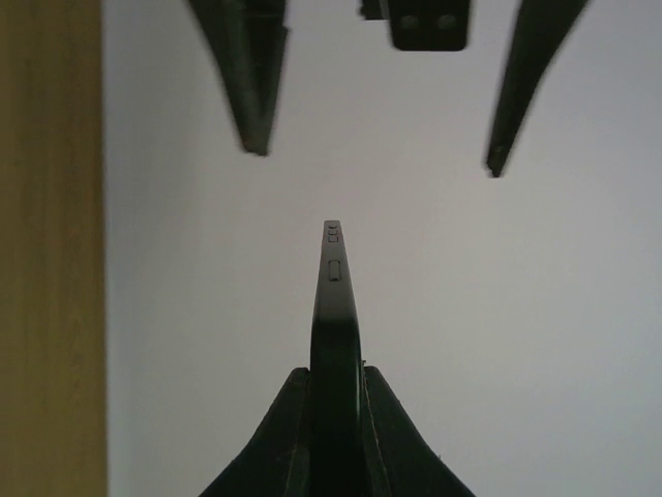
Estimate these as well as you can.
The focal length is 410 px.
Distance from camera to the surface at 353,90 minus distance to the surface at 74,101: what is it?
The surface at 353,90 sits 94 mm further back.

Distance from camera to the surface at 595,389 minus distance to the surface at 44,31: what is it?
The surface at 595,389 sits 131 mm further back.

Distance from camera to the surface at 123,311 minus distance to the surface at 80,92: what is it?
The surface at 123,311 sits 76 mm further back.

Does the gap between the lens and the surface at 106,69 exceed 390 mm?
yes

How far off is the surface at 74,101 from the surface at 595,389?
I'd say 731 mm.

